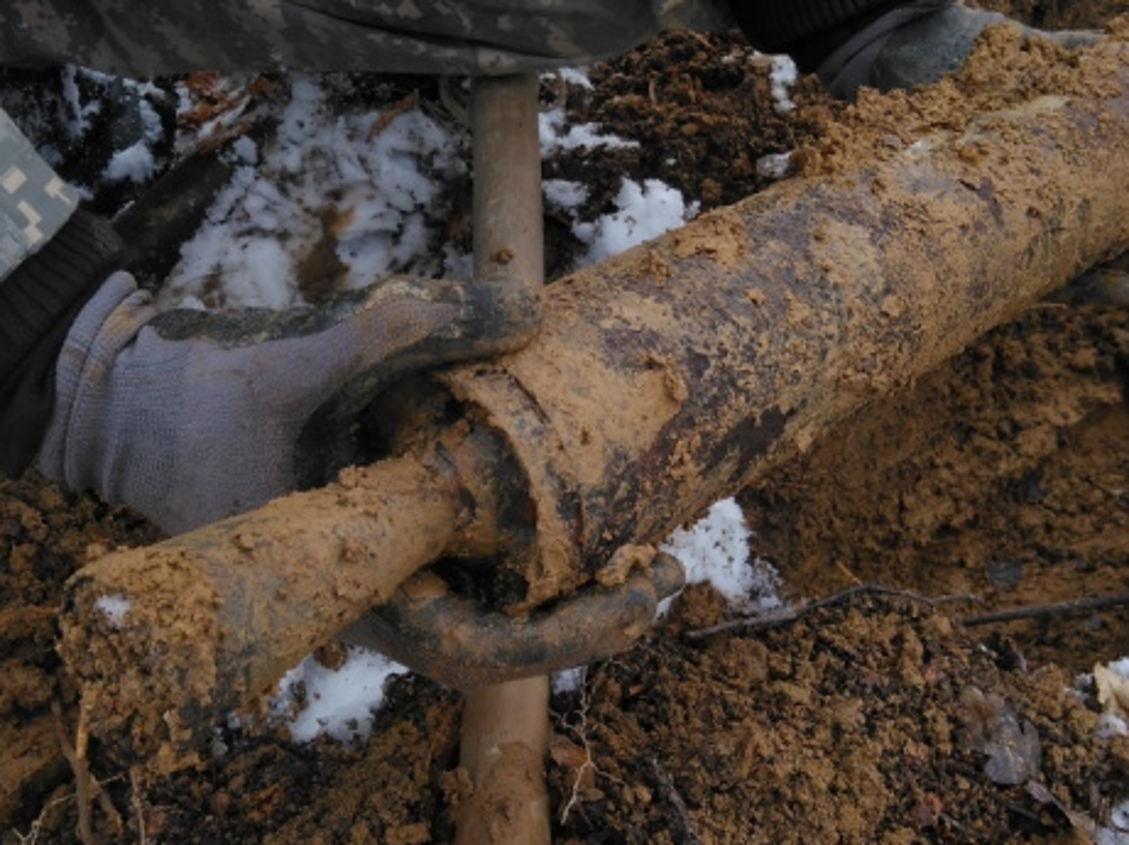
[request] Say the depth of the gray glove at pixel [243, 385]. I need it in cm.
[reply] 49.7
[request] Camera-to-corroded metal pipe range (cm)?
[reply] 51.1
